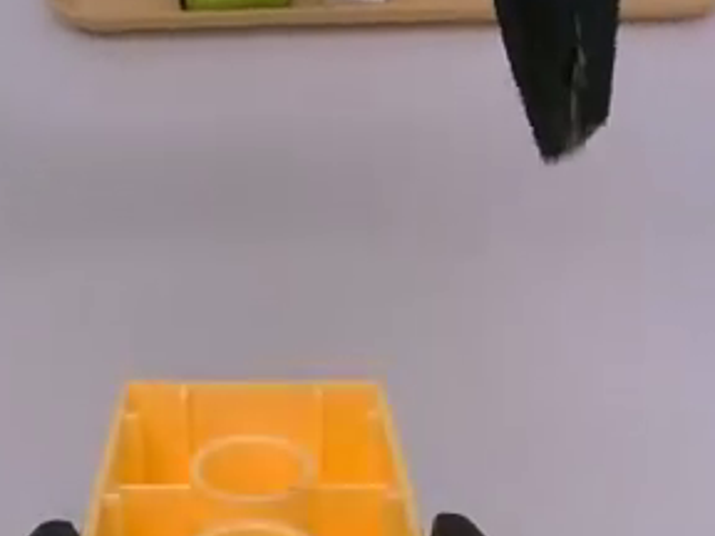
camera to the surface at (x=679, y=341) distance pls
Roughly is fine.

16 inches

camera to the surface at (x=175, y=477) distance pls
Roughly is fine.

4 inches

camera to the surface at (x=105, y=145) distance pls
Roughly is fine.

18 inches

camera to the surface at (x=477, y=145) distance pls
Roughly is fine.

19 inches

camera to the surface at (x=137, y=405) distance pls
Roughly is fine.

4 inches

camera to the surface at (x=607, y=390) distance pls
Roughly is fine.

16 inches

